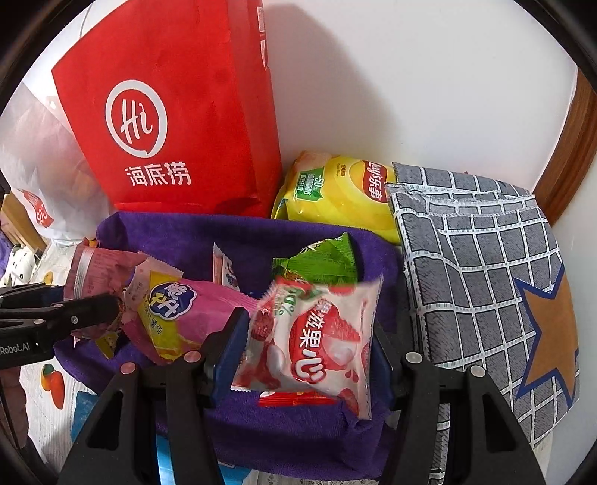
Given the white-and-red strawberry jelly packet at 317,336 and the yellow crisp bag at 343,194, the farther one from the lens is the yellow crisp bag.
Seen from the camera, of point 431,277 and point 392,95 the further one is point 392,95.
The grey checked cloth at 477,261 has a depth from the camera of 19 cm.
From the lens, point 496,236 is about 19 cm away.
Point 180,210 appears at a camera distance of 23 cm.
